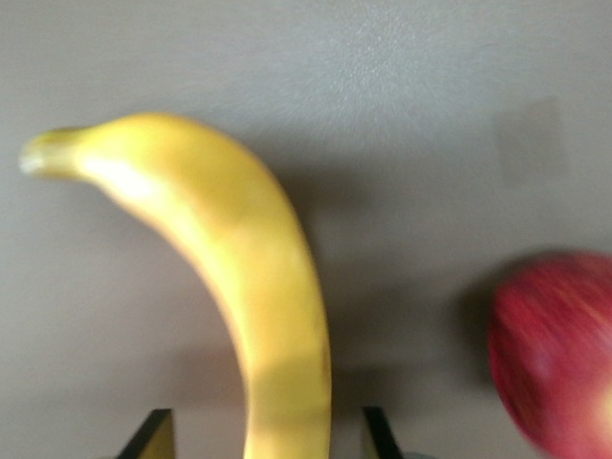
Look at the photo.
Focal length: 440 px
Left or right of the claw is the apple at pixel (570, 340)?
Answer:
right
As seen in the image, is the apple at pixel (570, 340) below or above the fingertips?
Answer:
above
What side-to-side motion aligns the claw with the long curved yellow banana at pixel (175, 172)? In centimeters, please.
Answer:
left: 2.6
